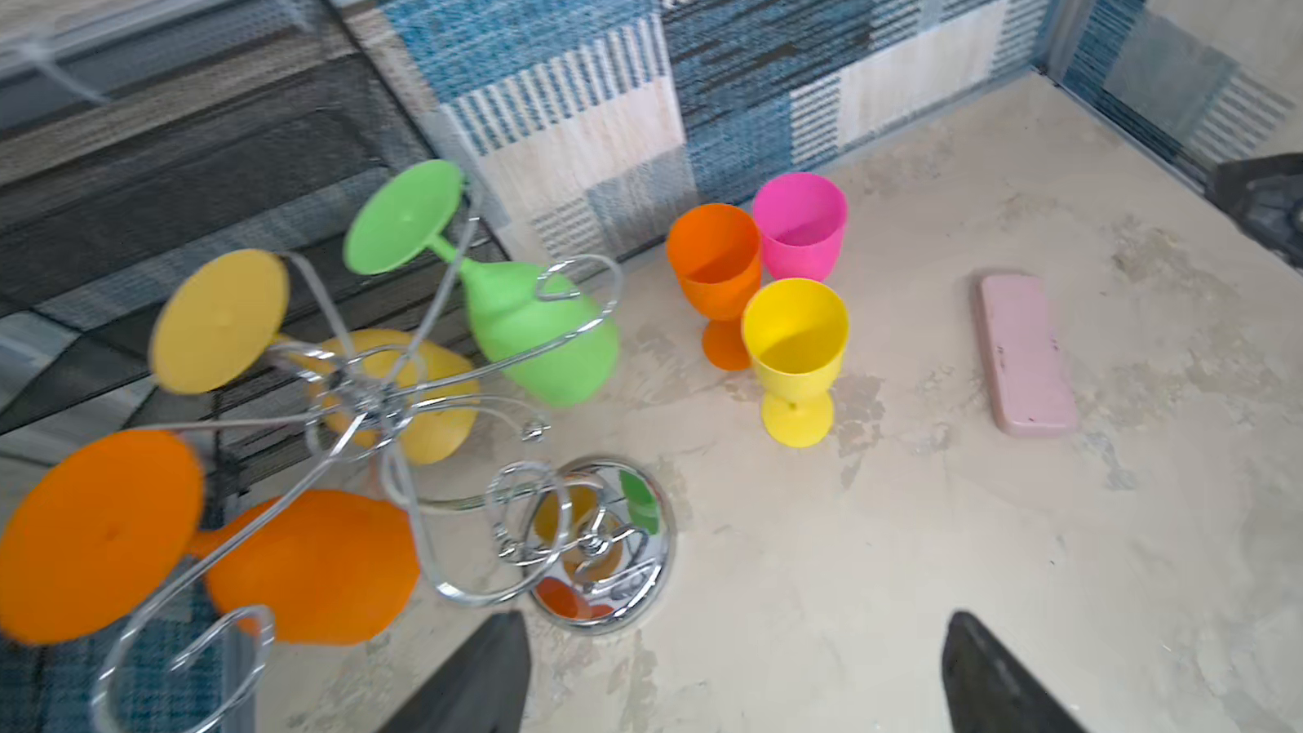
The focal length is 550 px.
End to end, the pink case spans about 166 millimetres.
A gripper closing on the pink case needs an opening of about 75 millimetres.
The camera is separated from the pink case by 530 millimetres.
